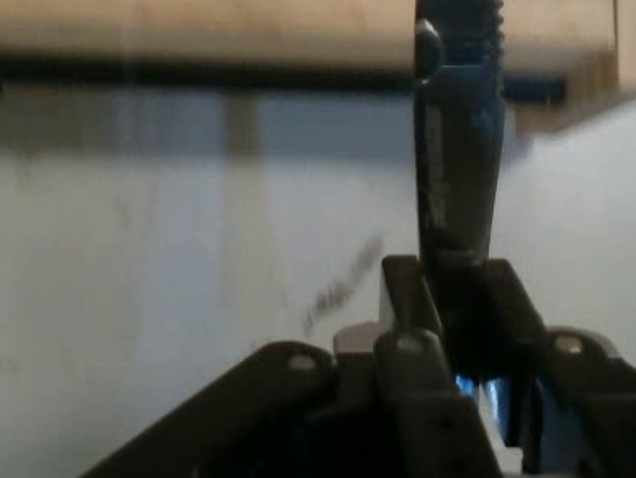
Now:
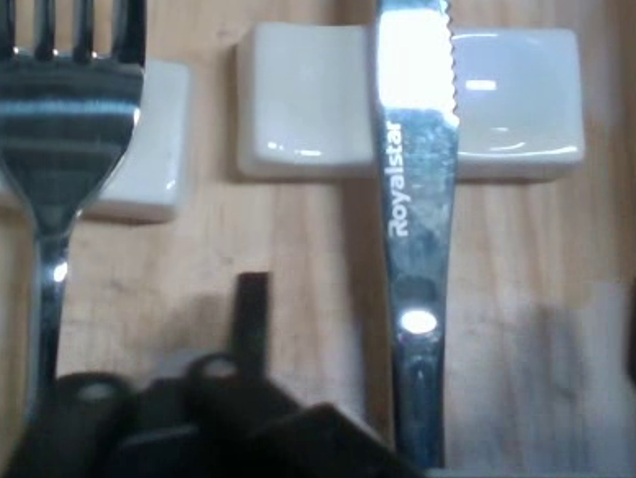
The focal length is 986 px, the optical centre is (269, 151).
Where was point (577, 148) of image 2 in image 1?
out of view
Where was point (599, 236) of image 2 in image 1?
out of view
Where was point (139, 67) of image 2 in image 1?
out of view
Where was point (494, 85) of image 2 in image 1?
out of view
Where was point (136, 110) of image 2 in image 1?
out of view
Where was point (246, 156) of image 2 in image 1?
out of view
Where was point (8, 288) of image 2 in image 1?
out of view
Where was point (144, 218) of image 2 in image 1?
out of view
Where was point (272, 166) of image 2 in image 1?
out of view
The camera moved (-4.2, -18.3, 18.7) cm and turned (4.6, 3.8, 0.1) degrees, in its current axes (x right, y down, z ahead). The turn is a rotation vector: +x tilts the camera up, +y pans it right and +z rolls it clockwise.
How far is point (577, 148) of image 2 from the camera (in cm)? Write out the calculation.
Match in image 1: out of view, so can't triangulate
Depth by eye ≈ 20.8 cm
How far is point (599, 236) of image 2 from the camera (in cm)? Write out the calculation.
Match in image 1: out of view, so can't triangulate
Depth by eye ≈ 21.9 cm
